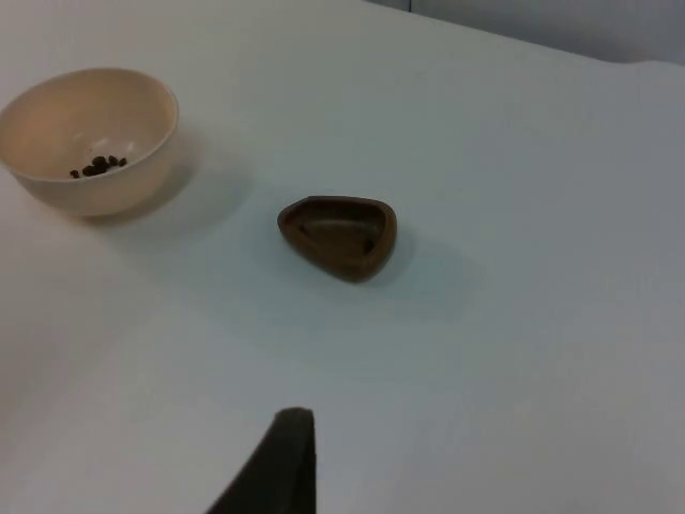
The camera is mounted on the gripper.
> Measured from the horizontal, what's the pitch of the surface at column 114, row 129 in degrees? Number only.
60
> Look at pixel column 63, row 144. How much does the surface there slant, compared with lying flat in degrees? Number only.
59
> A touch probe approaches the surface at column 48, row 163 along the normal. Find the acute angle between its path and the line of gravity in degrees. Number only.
57
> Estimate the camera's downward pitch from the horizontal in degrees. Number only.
48
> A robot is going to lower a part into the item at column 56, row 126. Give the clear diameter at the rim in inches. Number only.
5.4
